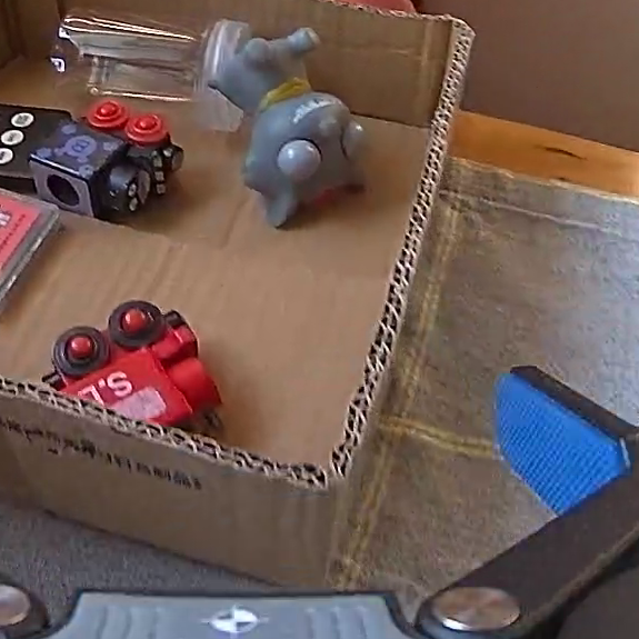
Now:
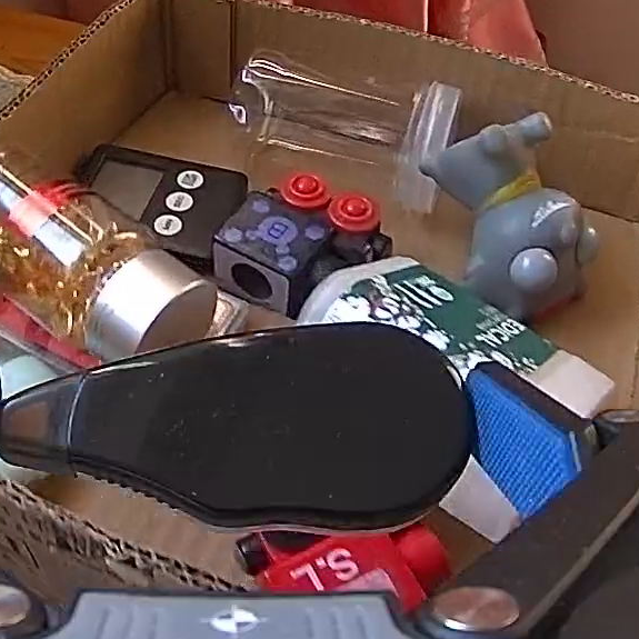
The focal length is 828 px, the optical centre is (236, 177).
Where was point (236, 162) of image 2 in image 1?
[62, 103]
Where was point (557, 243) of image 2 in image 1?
[318, 135]
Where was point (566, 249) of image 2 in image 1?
[329, 141]
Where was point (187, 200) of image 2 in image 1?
[18, 136]
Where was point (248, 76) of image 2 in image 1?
[64, 31]
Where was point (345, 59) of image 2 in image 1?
[151, 10]
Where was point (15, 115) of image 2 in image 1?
out of view
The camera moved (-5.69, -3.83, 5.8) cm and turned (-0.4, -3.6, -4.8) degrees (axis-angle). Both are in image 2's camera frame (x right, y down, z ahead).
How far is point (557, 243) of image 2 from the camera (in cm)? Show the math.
Same point in image 1: (318, 135)
Lens distortion: too large to triangulate
Depth by eye ~ 27.0 cm
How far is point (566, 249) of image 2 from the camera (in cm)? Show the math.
Same point in image 1: (329, 141)
Lens distortion: too large to triangulate
Depth by eye ~ 27.1 cm
